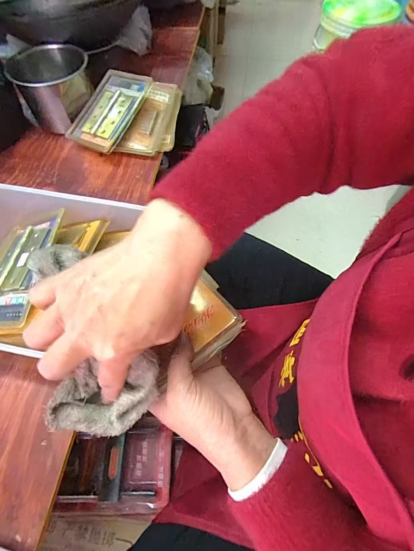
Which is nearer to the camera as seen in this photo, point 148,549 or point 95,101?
point 148,549

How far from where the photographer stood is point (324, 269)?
0.51m

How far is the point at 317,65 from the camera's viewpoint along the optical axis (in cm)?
22.5

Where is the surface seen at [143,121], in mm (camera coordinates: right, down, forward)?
(-129, -313, 576)

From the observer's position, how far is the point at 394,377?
17.4 cm

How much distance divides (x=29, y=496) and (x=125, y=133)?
22.91 inches

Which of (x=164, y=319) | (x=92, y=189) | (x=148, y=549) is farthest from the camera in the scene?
(x=92, y=189)

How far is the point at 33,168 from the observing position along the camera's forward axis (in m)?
0.57

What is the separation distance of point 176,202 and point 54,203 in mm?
313

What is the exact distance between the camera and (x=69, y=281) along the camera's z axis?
0.20 metres

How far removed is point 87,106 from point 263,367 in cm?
62.5

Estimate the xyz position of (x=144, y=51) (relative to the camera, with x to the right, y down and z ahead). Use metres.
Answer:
(-0.163, -0.582, 0.737)

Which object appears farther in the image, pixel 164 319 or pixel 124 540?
pixel 124 540

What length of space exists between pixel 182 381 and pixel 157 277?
3.77 inches

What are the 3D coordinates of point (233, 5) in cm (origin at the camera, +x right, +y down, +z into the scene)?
(18.9, -190.3, 200.2)

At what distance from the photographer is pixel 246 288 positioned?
51.9cm

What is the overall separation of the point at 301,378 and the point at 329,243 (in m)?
0.33

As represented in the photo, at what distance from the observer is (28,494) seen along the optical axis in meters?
0.32

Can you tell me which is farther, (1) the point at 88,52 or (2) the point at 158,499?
(1) the point at 88,52

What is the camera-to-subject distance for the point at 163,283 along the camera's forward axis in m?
0.18

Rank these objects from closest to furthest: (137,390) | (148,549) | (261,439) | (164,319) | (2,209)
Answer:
(164,319) → (137,390) → (261,439) → (148,549) → (2,209)

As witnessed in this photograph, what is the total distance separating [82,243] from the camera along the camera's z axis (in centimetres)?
40.3

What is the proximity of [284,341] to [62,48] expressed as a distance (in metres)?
0.72
